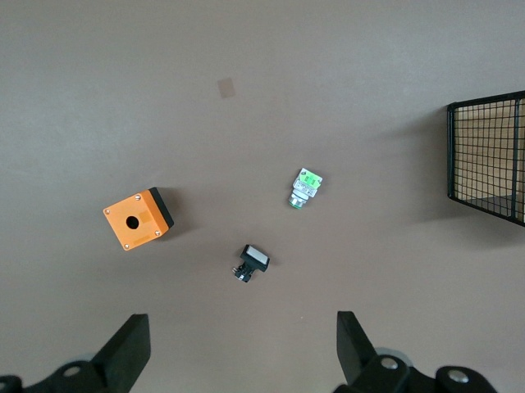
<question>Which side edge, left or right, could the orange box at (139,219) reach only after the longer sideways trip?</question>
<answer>right</answer>
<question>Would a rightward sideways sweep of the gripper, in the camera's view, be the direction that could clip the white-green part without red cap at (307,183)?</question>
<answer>yes</answer>
